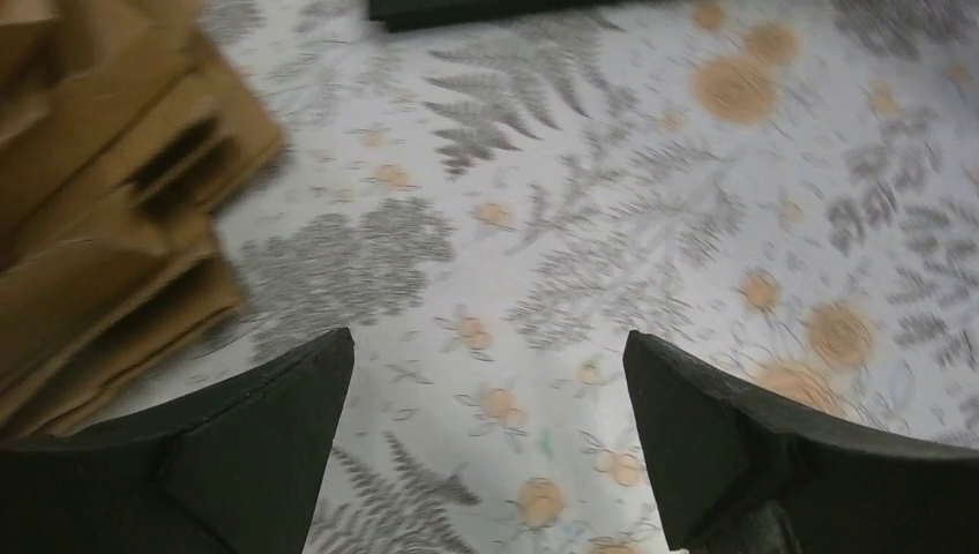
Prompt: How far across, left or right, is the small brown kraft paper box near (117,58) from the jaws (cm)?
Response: 17.6 left

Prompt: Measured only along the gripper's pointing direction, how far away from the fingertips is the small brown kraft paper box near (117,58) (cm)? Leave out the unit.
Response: 14.9

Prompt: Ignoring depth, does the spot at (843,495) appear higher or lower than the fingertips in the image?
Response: lower

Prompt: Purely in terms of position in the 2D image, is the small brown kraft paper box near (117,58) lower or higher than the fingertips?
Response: higher

